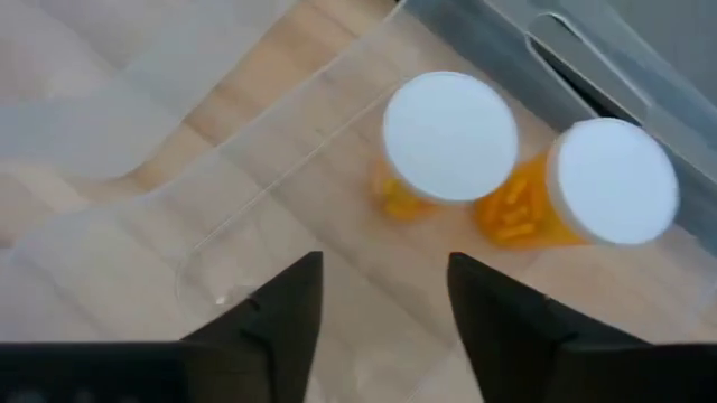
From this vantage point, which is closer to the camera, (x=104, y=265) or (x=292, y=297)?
(x=292, y=297)

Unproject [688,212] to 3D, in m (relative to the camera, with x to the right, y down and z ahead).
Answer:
(0.179, 0.004, 0.194)

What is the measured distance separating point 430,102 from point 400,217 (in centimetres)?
7.2

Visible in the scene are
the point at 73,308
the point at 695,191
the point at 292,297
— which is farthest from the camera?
the point at 695,191

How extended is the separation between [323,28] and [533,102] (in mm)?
125

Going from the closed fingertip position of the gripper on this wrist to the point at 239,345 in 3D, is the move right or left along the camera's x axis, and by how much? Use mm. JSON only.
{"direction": "left", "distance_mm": 29}

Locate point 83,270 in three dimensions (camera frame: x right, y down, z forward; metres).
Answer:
(-0.125, 0.030, 0.164)

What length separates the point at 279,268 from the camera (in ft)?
0.57

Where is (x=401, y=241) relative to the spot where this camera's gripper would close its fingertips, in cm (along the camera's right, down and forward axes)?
(1.2, 0.0, 7.3)

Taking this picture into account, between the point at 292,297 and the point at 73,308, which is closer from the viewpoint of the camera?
the point at 292,297

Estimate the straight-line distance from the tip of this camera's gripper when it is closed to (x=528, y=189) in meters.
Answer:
0.07

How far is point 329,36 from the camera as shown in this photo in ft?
0.65

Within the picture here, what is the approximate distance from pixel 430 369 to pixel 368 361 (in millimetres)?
31

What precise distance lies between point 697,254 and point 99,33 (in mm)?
343

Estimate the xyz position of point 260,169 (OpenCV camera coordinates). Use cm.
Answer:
(-4.8, -1.7, 18.1)

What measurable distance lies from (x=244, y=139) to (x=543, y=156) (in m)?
0.14

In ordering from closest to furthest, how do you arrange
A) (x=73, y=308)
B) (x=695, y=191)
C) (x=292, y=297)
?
(x=292, y=297), (x=73, y=308), (x=695, y=191)

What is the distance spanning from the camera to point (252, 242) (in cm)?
17.4

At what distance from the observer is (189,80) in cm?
18.6

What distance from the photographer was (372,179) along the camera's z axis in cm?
18.6

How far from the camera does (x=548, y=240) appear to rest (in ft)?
0.47

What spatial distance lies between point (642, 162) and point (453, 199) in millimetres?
71

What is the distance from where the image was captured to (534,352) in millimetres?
64

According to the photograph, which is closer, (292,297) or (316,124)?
(292,297)

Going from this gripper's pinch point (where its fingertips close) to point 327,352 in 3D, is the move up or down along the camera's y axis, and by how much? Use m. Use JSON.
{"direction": "down", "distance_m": 0.051}

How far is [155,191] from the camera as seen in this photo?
17.4 centimetres

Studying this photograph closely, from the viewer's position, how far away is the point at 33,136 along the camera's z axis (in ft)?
0.56
